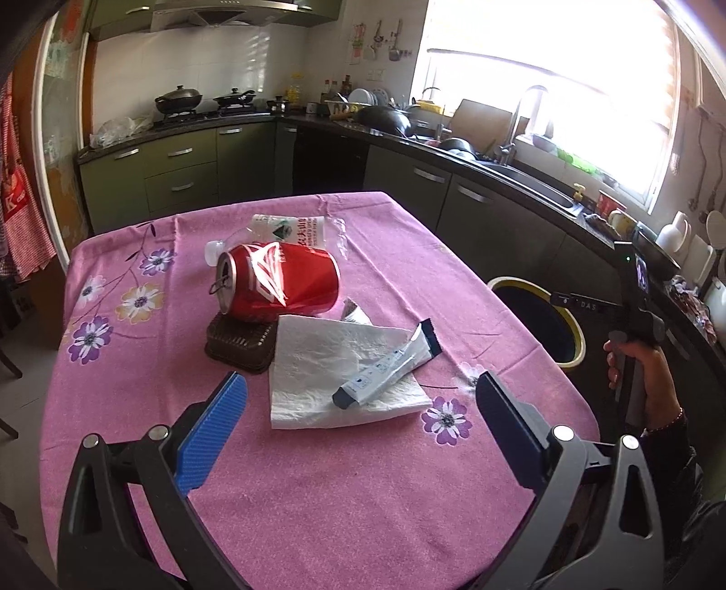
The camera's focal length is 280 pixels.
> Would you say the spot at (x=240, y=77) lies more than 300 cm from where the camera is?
Nope.
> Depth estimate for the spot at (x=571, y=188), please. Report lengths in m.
~0.874 m.
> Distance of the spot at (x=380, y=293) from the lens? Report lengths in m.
~0.335 m.
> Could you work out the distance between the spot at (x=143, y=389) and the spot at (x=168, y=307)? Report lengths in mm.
~107 mm.
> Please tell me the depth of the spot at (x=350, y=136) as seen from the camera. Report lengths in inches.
~41.5 in.
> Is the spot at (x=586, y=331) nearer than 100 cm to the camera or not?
Yep.
